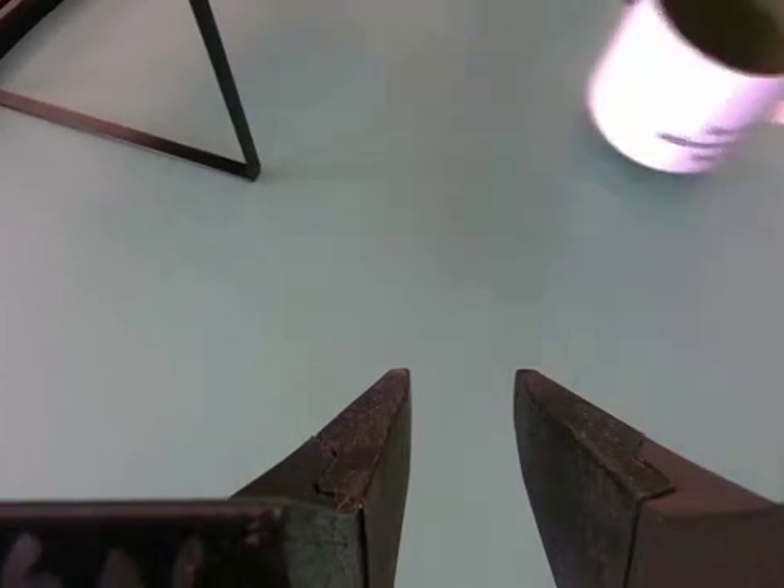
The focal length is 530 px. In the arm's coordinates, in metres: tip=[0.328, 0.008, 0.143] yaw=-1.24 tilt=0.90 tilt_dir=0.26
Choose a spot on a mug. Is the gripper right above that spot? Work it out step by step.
Mug: at (708, 62)
Spot straight below the gripper: (412, 515)
Offset right in the image ≈ 0.134 m
Offset up in the image ≈ 0.187 m
Image right, in the arm's axes = (cos(yaw), sin(yaw)) = (cos(-1.24), sin(-1.24)) = (0.325, -0.946)
Image up, in the arm's axes = (-sin(yaw), cos(yaw)) = (0.946, 0.325)
Move = offset right * image right + offset up * image up = 0.134 * (0.325, -0.946) + 0.187 * (0.946, 0.325) = (0.220, -0.066) m
Goal = tip + move = (0.328, 0.008) + (0.220, -0.066) = (0.548, -0.058) m
Length of the move = sqrt(0.220^2 + (-0.066)^2) = 0.230 m
Lined up (within 0.02 m)? 0.230 >= 0.02, so no
